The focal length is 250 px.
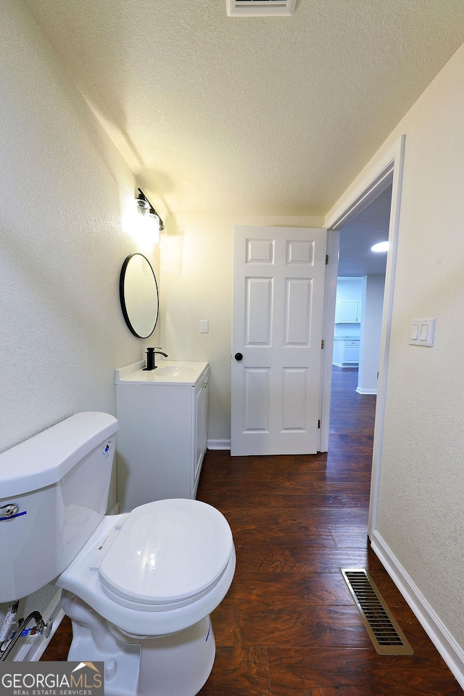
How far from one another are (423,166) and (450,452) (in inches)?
43.5

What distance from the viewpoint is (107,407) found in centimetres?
132

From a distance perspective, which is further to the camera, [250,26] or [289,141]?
[289,141]

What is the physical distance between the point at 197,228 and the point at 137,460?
6.08 feet

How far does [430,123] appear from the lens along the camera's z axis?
99 cm

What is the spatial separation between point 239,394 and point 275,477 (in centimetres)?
68

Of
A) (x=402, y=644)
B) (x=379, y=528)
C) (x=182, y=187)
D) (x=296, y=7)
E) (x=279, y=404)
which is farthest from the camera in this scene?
(x=279, y=404)

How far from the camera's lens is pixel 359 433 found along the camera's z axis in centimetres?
271

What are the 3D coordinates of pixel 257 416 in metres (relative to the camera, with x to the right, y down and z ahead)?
(0.22, 0.59, 2.16)

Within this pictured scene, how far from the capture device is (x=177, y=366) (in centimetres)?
195

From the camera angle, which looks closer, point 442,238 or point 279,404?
point 442,238

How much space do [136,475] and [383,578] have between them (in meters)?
1.33

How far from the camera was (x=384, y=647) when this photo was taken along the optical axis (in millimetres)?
896

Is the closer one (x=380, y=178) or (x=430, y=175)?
(x=430, y=175)

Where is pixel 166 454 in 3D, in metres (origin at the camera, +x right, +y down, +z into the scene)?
(-0.38, 0.61, 1.46)

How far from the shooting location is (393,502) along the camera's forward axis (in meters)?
1.17

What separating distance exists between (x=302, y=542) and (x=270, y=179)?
2.15 m

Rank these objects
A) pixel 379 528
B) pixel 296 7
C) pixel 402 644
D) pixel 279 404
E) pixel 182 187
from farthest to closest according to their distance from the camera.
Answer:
pixel 279 404, pixel 182 187, pixel 379 528, pixel 402 644, pixel 296 7

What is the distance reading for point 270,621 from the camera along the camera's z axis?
97cm

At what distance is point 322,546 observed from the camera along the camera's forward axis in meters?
1.31

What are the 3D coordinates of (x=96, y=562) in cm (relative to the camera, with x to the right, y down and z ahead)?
(-39, 63, 74)

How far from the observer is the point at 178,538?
77 centimetres

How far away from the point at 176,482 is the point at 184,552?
0.79 meters
